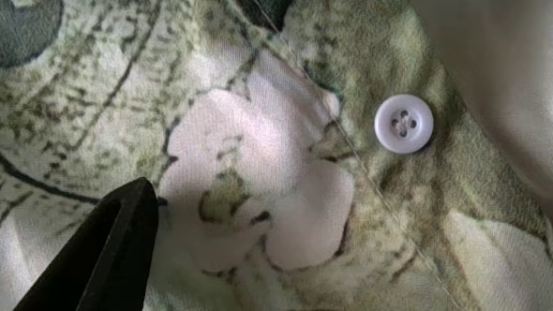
Is the point at (78, 0) less than 0.1 m out from the lens? Yes or no? No.
How far is the point at (490, 185) from where the picture was taken? 0.122 m.
How far away from the viewer does the point at (513, 214) sit? 0.118 m.
